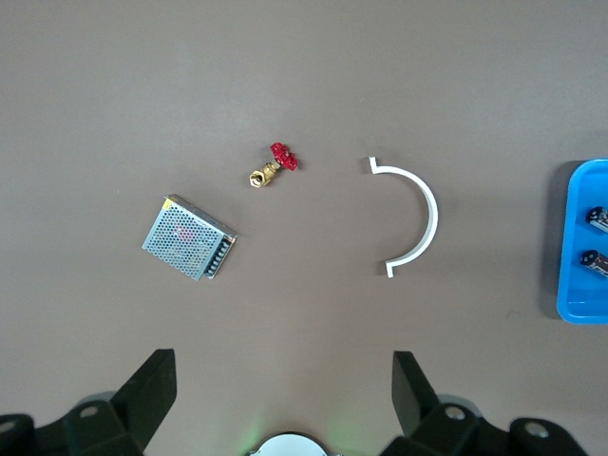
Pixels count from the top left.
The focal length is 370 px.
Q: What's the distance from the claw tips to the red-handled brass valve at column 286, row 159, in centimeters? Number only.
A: 43.4
